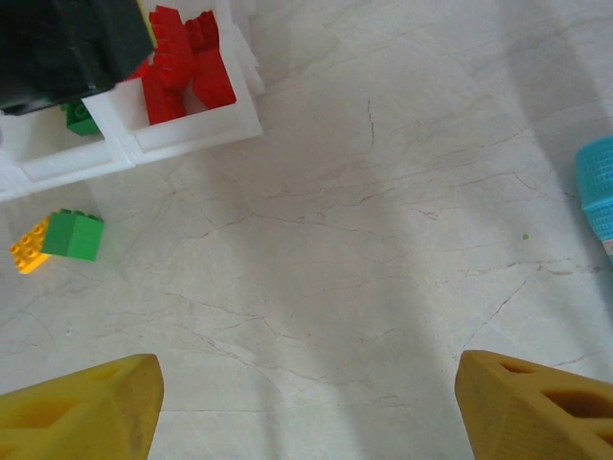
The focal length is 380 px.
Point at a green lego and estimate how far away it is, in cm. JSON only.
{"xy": [73, 237], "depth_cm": 32.9}
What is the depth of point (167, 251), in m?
0.334
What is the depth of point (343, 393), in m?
0.270
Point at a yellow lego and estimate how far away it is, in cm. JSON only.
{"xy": [29, 258], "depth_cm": 36.2}
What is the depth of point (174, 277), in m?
0.327
